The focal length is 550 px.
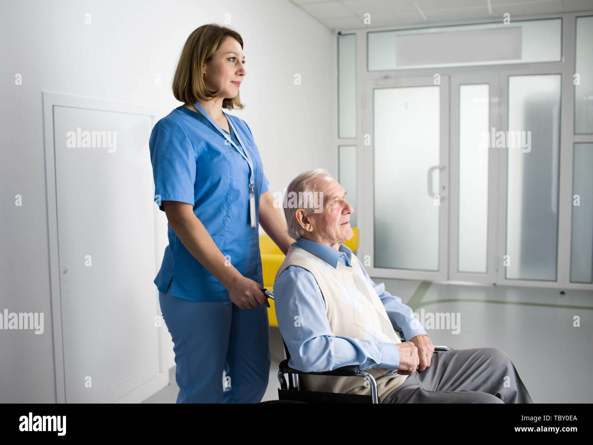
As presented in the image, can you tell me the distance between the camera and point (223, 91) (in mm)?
1906

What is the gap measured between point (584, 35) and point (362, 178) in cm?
274

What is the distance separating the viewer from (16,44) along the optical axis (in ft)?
7.26

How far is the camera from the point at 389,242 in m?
6.51

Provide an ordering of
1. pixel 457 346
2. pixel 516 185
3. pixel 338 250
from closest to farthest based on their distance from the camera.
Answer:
1. pixel 338 250
2. pixel 457 346
3. pixel 516 185

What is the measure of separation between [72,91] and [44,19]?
0.32 metres

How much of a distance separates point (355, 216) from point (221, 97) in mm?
4865

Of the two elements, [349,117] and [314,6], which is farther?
[349,117]

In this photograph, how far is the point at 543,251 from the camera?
234 inches

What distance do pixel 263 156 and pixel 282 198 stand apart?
0.47m

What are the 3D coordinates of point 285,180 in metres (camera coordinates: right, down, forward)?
(-0.10, -0.39, 5.11)

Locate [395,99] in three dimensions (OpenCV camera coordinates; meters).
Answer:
(1.13, -1.42, 6.32)

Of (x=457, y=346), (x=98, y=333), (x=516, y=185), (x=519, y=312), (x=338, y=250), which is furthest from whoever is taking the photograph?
(x=516, y=185)

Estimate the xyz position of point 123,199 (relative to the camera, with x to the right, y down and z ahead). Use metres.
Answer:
(-0.92, -0.12, 2.93)

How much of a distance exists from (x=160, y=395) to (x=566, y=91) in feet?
16.3

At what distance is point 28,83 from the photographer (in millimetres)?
2279

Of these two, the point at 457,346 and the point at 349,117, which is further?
the point at 349,117

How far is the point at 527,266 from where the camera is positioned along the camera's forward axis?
6012 mm

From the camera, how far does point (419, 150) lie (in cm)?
628

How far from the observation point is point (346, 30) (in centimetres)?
640

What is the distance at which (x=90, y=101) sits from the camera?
8.61ft

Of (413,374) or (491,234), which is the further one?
(491,234)

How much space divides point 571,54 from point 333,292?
16.7ft
